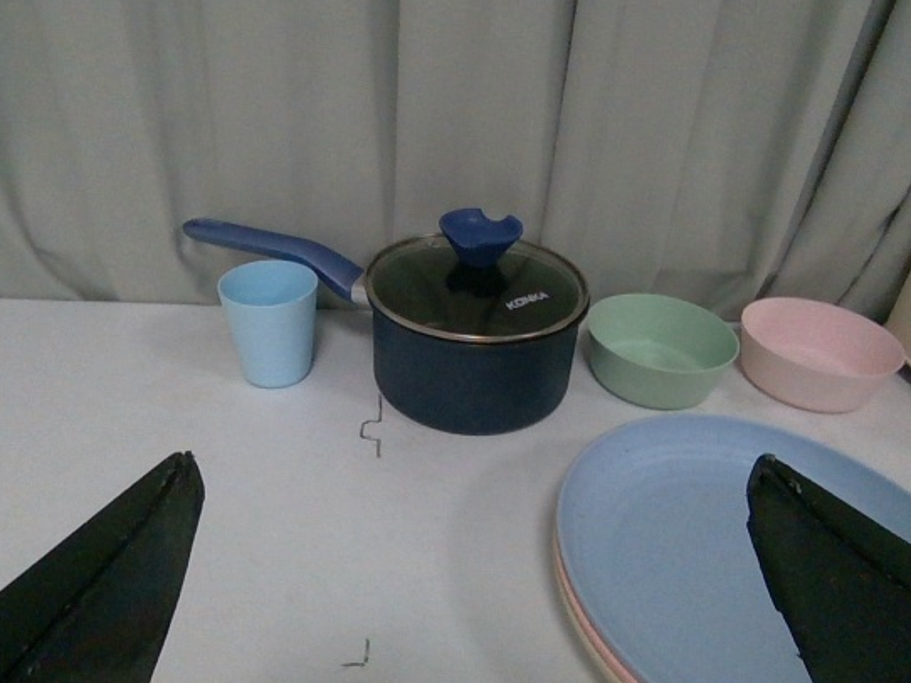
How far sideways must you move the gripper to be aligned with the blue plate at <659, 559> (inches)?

That's 5.6 inches right.

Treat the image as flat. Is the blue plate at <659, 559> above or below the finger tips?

The blue plate at <659, 559> appears below the finger tips in the image.

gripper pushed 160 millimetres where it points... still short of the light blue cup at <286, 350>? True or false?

true

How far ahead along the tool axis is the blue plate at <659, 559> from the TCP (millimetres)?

Estimated 189 millimetres.

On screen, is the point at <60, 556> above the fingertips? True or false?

False.

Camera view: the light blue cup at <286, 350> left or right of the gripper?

Confirmed: left.

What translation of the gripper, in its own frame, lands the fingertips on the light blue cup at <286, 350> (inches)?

Shift 3.8 inches left, 8.4 inches down and 14.2 inches forward.

